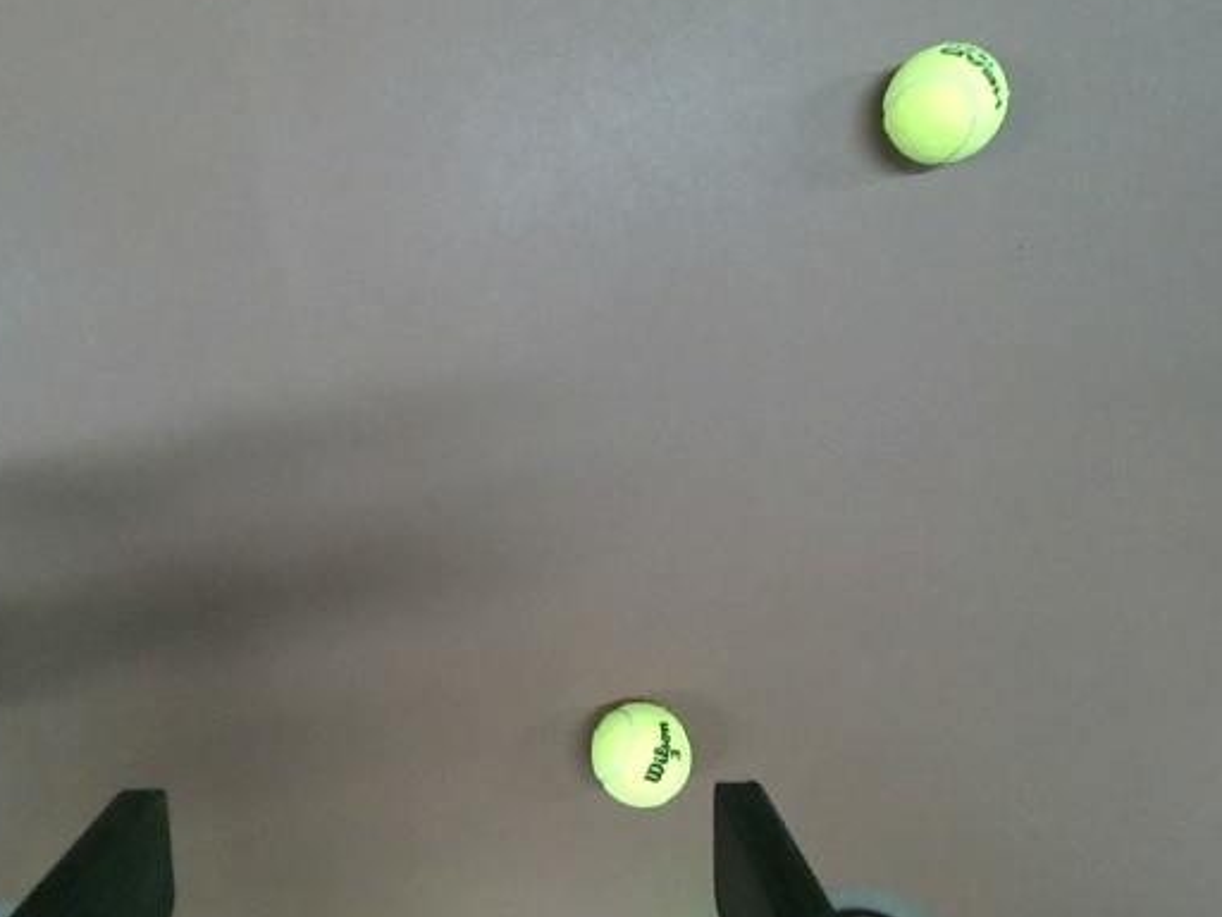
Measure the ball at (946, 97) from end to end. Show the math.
Real span ≈ 6.6 cm
Opposite edges: (946, 44), (946, 163)
Span in pixels = 163 - 44 = 119 px
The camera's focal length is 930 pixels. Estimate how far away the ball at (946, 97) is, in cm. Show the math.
Distance = focal length × real span / span in pixels = 930 × 6.6 / 119 = 51.6 cm
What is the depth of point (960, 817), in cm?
69.1
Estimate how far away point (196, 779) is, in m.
0.673
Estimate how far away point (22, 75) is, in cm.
55.9
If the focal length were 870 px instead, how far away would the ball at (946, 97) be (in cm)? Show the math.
Distance = focal length × real span / span in pixels = 870 × 6.6 / 119 = 48.3 cm
